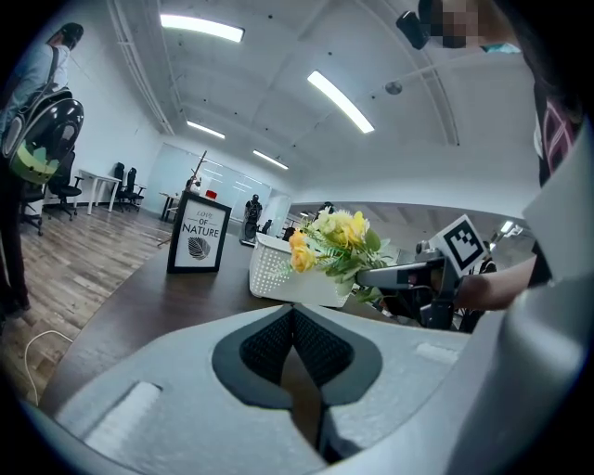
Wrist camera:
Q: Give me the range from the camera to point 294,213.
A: 580.6 cm
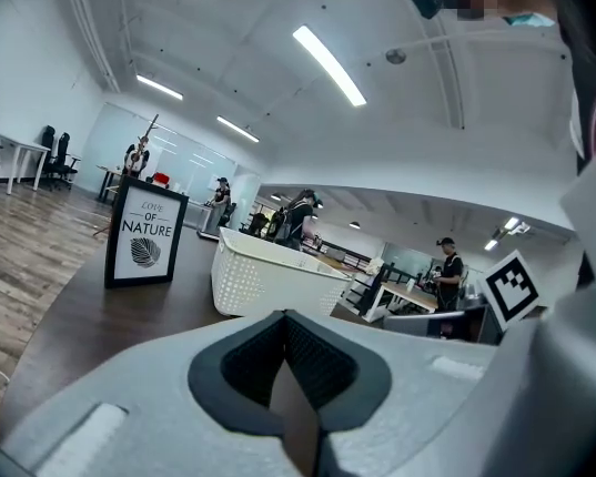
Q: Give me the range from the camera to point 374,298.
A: 236.0 cm
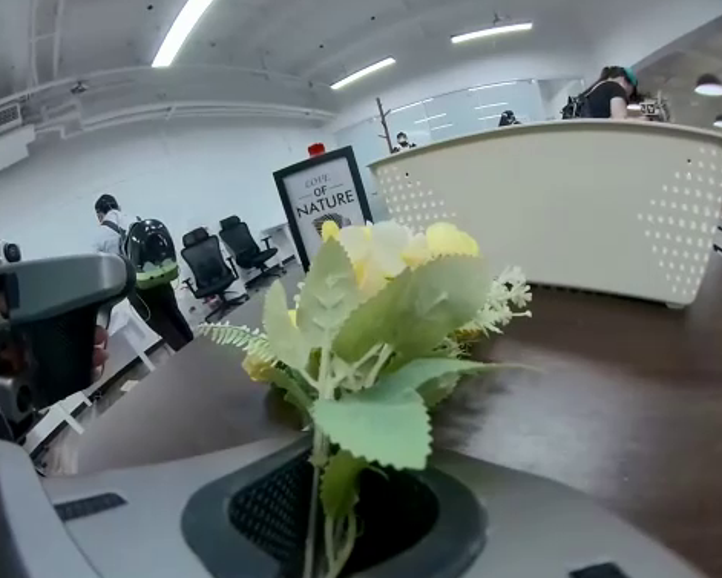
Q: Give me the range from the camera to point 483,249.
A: 22.2 cm
